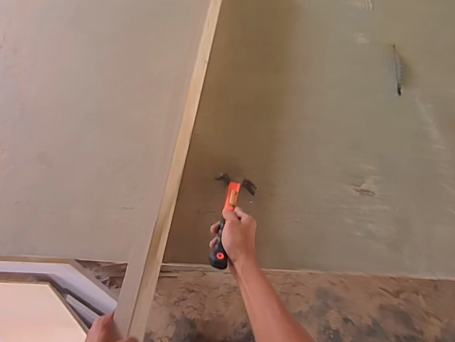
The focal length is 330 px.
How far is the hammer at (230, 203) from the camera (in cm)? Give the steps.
Edges: (227, 174), (219, 270)
Actual span across the view ≈ 18.4 cm
Span in pixels = sqrt((227 - 219)^2 + (270 - 174)^2) = 96 px
Depth = focal length * actual span / span in pixels = 330 * 18.4 / 96 = 63.2 cm
